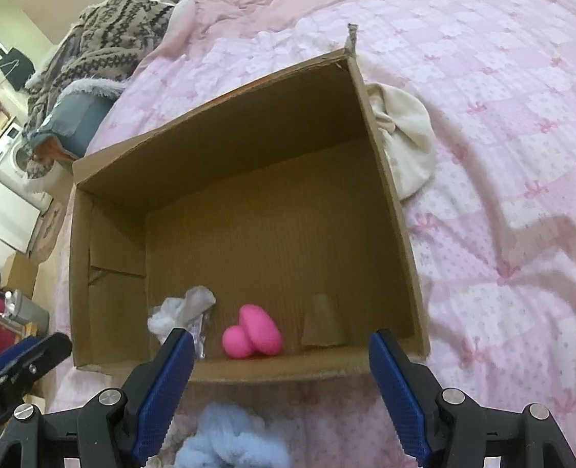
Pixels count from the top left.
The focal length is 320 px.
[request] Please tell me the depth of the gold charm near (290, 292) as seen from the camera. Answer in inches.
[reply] no gold charm in this image
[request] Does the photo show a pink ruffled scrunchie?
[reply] no
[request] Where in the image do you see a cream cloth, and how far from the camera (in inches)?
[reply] (407, 145), 11.5 inches
